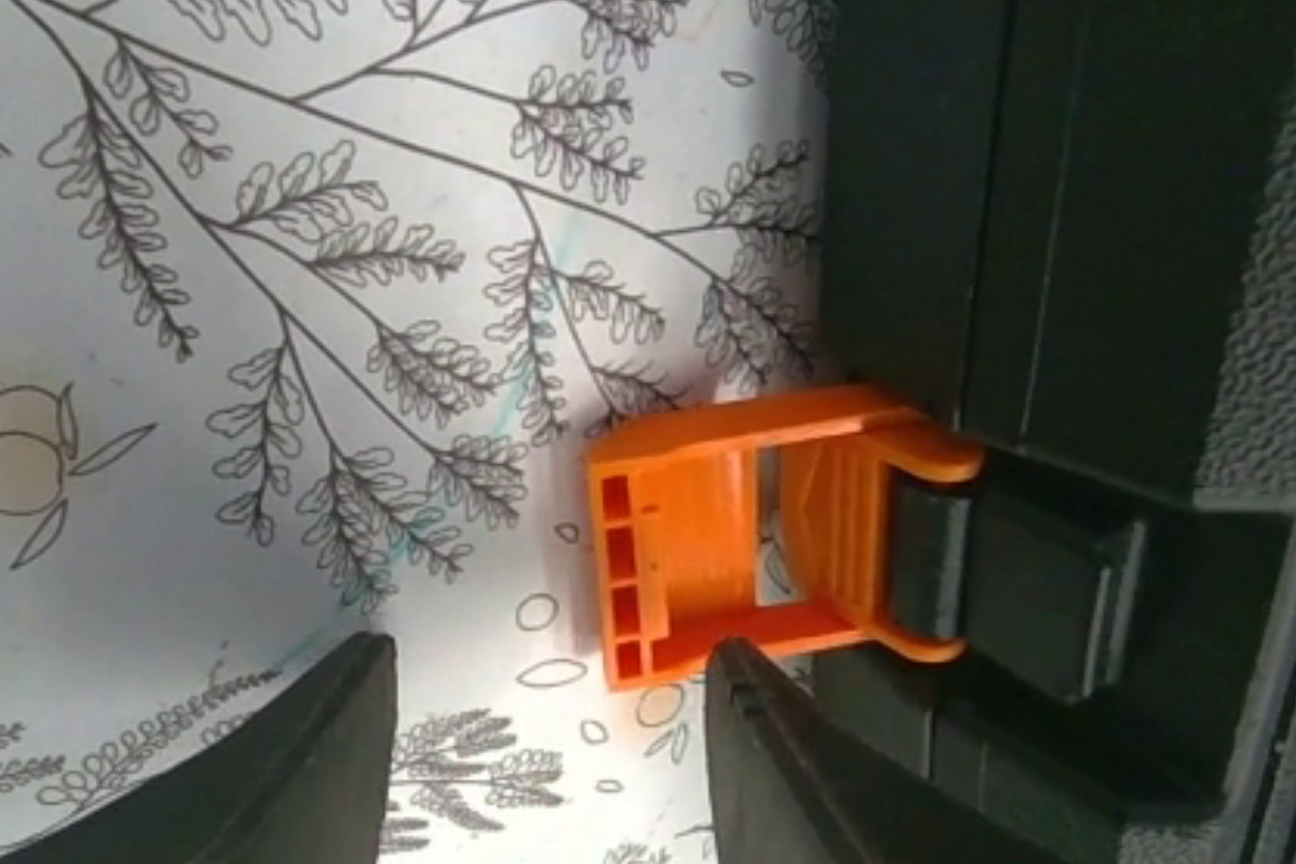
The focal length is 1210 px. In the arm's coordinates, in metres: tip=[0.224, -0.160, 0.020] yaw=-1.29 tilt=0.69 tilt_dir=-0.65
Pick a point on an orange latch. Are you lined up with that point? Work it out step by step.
Orange latch: pixel (672, 480)
Spot straight below the gripper: (495, 612)
Error right in the image ~ 0.025 m
Error up in the image ~ 0.015 m
Image right, in the arm's axes = (cos(yaw), sin(yaw)) = (cos(-1.29), sin(-1.29)) = (0.277, -0.961)
Image up, in the arm's axes = (-sin(yaw), cos(yaw)) = (0.961, 0.277)
Move = error right * image right + error up * image up = 0.025 * (0.277, -0.961) + 0.015 * (0.961, 0.277) = (0.021, -0.020) m
Goal = tip + move = (0.224, -0.160) + (0.021, -0.020) = (0.245, -0.180) m
Length of the move = sqrt(0.021**2 + (-0.020)**2) = 0.029 m
Lined up (within 0.02 m)? 0.029 >= 0.02, so no
